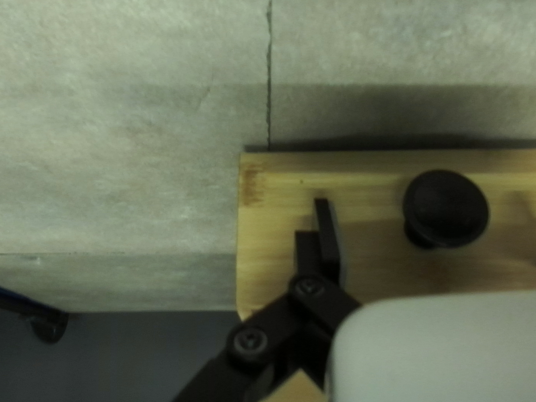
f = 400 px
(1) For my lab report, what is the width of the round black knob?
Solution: about 32 mm
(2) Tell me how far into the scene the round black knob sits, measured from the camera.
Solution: about 159 mm
